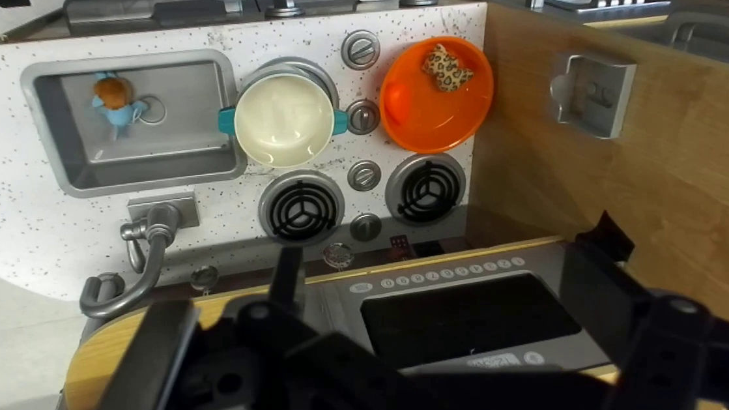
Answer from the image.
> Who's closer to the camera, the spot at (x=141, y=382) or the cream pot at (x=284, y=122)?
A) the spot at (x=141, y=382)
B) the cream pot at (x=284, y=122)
A) the spot at (x=141, y=382)
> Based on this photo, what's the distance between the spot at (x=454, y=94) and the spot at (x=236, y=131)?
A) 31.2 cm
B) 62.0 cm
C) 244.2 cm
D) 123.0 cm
A) 31.2 cm
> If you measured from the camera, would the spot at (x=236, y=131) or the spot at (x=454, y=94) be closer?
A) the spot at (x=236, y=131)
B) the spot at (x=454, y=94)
A) the spot at (x=236, y=131)
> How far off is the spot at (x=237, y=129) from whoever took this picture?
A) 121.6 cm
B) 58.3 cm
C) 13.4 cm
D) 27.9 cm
B) 58.3 cm
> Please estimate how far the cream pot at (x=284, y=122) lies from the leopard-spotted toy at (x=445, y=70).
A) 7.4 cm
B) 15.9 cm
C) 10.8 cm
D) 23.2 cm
D) 23.2 cm
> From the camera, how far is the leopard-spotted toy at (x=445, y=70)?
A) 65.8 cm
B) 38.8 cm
A) 65.8 cm
